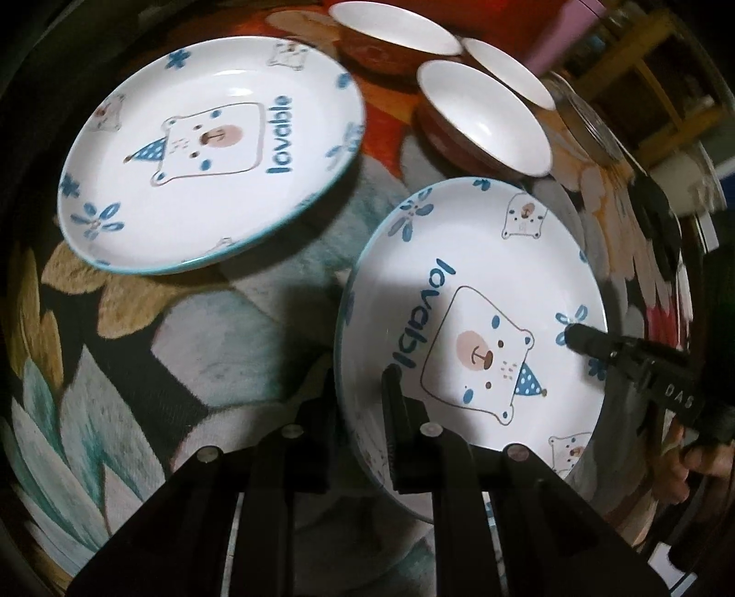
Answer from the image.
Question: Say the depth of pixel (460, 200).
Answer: 0.137 m

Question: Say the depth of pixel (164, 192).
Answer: 0.119 m

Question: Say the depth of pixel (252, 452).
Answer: 0.073 m

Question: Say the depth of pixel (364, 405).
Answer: 0.116 m

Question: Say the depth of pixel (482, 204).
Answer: 0.143 m

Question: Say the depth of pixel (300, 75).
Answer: 0.141 m

